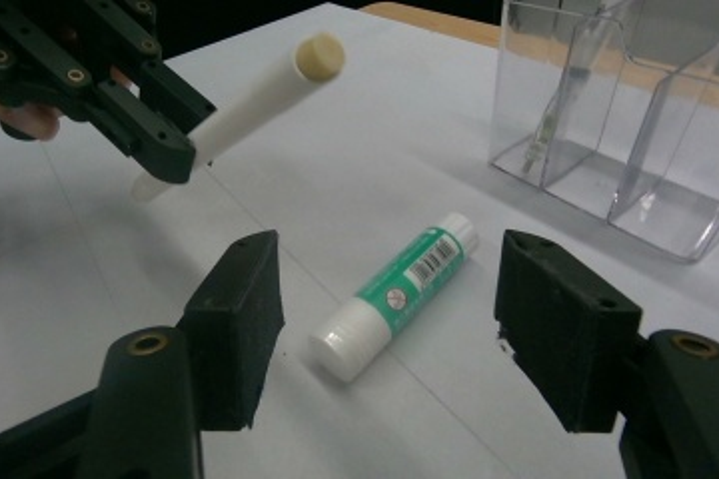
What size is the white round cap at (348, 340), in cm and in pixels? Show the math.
True span ≈ 3.1 cm
Edge pixels: (324, 365), (376, 313)
Span in the image = √((376 - 324)² + (365 - 313)²) = 74 px
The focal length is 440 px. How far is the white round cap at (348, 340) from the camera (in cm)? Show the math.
Depth = focal length × true span / span in the image = 440 × 3.1 / 74 = 18.4 cm
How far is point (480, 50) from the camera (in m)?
0.422
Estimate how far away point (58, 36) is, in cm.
18.4
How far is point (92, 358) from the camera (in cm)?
21.1
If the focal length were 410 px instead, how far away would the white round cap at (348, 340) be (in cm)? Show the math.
Depth = focal length × true span / span in the image = 410 × 3.1 / 74 = 17.2 cm
